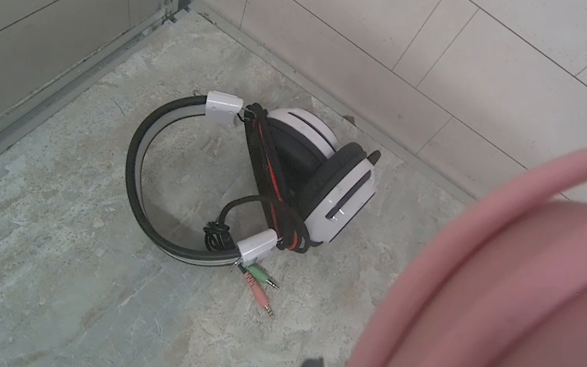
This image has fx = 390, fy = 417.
- Report the depth value at the spot at pixel column 171, row 318. Give it in m.
- 0.35 metres.
- Please give distance of the white-and-black headphones located at column 269, row 195 from the spot at pixel column 63, row 67. Give it in m.
- 0.29 metres.
- how far is the spot at pixel column 171, row 318 from the spot at pixel column 130, row 186 in real life
Give it in m.
- 0.11 metres.
- Can you measure the spot at pixel column 277, row 59 to the spot at pixel column 509, row 29? Give it in m.
- 0.30 metres.
- What's the distance to the white-and-black headphones located at column 269, row 195 from the camera position? Give it in m.
- 0.37 metres.
